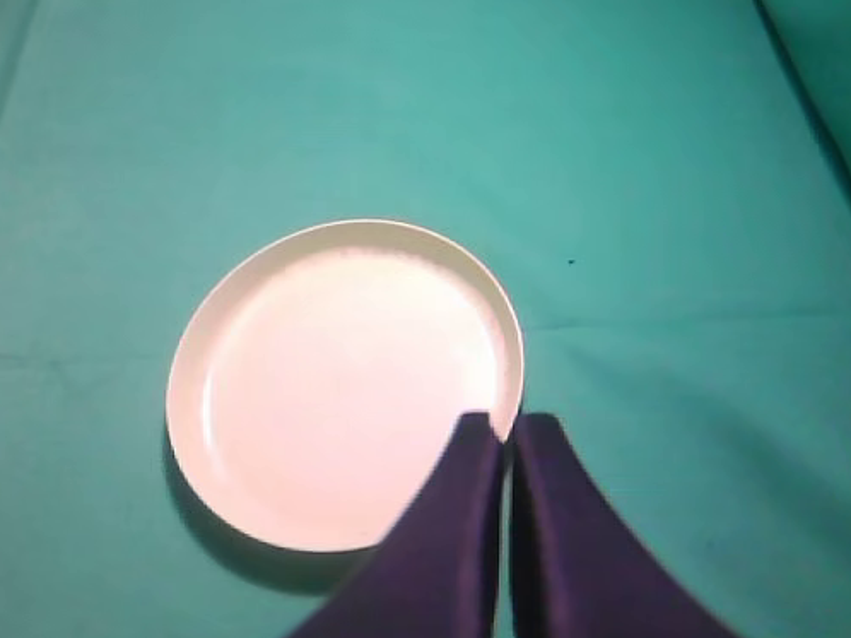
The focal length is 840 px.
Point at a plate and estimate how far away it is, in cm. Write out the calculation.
Location: (335, 382)
Edge pixels: (196, 495), (480, 263)
Size in pixels = √((480 - 196)² + (495 - 263)²) = 367 px
Actual size ≈ 18.7 cm
Depth = focal length × actual size / size in pixels = 840 × 18.7 / 367 = 42.8 cm
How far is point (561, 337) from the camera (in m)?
0.48
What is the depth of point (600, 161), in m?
0.54
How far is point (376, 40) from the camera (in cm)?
59.8
